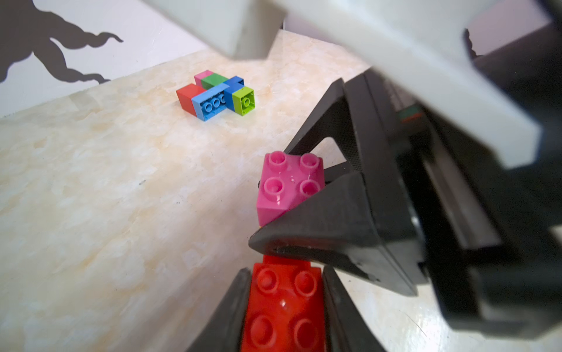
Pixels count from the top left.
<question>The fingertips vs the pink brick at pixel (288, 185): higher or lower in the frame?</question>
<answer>The fingertips are lower in the frame.</answer>
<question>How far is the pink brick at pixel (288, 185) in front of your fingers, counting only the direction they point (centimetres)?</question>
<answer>Something like 1.8 centimetres.</answer>
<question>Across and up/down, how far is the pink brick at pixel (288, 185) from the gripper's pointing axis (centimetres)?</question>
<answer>The gripper should go 0.2 centimetres right and 3.9 centimetres up.</answer>
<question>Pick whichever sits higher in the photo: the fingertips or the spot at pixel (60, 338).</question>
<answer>The fingertips are higher in the photo.</answer>
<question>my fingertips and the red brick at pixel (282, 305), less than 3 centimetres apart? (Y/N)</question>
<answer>Y</answer>
